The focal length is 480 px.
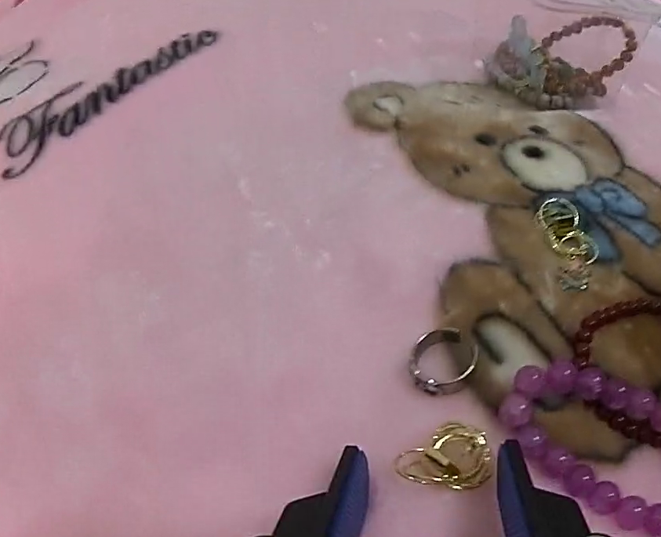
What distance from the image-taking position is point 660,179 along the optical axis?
0.659 feet

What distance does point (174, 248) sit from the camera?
179mm

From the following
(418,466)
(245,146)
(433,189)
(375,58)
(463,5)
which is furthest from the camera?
(463,5)

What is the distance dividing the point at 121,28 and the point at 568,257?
1.197 feet

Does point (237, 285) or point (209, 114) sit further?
point (209, 114)

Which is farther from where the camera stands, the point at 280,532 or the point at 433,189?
the point at 433,189

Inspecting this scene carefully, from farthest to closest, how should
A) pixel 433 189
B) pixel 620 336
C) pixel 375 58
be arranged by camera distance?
pixel 375 58 > pixel 433 189 > pixel 620 336

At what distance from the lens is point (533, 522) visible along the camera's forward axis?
75mm

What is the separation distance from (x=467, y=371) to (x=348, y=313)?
0.04 metres

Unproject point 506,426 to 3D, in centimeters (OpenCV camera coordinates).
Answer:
(4.8, 4.4, 12.3)

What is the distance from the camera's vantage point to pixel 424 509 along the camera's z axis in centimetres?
10.9

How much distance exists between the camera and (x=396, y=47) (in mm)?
291

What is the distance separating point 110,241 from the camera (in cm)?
18.4

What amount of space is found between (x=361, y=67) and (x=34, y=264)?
0.670 feet

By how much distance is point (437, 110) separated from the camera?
237 millimetres

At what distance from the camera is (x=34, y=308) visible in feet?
0.54

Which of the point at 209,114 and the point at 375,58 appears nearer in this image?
the point at 209,114

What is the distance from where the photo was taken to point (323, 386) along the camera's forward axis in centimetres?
13.6

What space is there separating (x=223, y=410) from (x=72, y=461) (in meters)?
0.05

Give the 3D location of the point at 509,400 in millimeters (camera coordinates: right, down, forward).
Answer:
(49, 36, 123)

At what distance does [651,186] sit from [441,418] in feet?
0.55

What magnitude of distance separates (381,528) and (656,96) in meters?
0.32

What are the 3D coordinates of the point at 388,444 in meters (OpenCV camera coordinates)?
(0.015, 0.047, 0.123)
